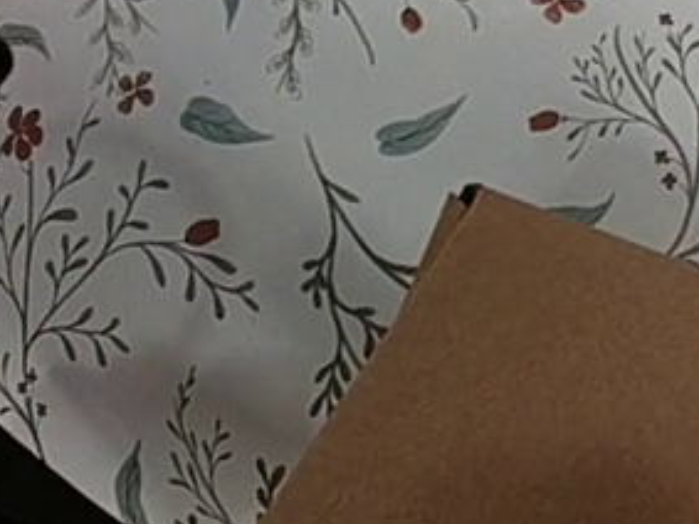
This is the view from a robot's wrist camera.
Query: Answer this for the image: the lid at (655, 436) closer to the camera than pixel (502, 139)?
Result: yes
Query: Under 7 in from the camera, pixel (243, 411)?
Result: no
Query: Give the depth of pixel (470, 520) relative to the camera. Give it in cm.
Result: Pixel (470, 520) has a depth from the camera of 11 cm.
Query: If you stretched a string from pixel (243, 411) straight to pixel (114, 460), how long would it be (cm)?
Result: The 3D distance between pixel (243, 411) and pixel (114, 460) comes to 4 cm.
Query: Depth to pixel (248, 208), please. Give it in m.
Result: The distance from the camera to pixel (248, 208) is 0.24 m.
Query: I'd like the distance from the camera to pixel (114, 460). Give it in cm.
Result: The depth of pixel (114, 460) is 24 cm.
